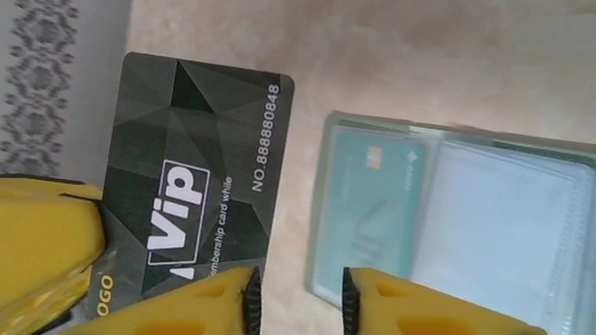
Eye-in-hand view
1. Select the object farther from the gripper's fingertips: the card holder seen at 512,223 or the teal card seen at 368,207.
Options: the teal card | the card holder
the teal card
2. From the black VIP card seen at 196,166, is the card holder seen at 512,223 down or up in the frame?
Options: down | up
down
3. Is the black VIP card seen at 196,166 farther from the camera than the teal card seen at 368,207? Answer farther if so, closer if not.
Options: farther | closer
closer
